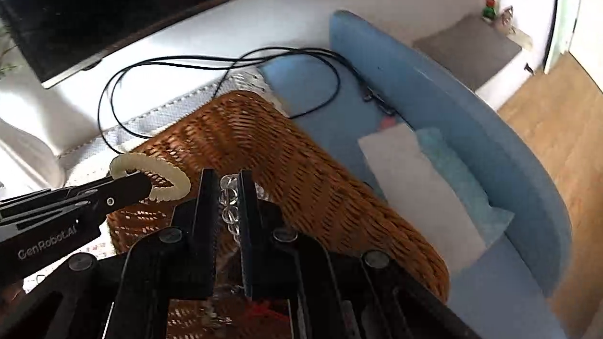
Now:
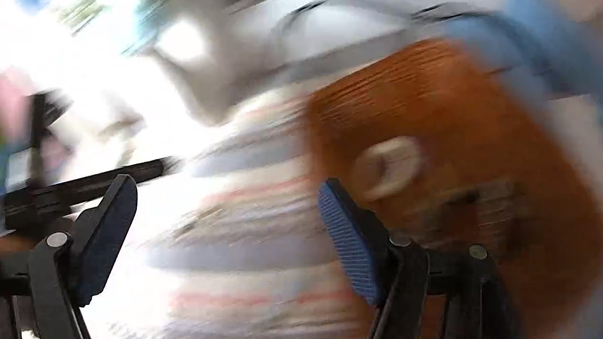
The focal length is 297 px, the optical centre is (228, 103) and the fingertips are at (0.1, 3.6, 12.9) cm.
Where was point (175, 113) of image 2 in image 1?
[22, 180]
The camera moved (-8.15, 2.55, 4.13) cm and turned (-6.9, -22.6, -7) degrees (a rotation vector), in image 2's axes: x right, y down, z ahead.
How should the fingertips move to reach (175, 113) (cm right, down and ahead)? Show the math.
Same point in image 1: (22, 180)
Lens distortion: too large to triangulate
Depth: about 38.8 cm
Right of the camera = (x - centre x) * depth / focal length = (175 - 228) * 38.8 / 297 = -6.9 cm
Down from the camera = (y - centre y) * depth / focal length = (113 - 103) * 38.8 / 297 = 1.3 cm
Offset = (right, down, depth) - fingertips = (-6.9, 1.3, 38.8) - (0.1, 3.6, 12.9) = (-7.0, -2.3, 25.9) cm
Is that point where the fingertips would close? no
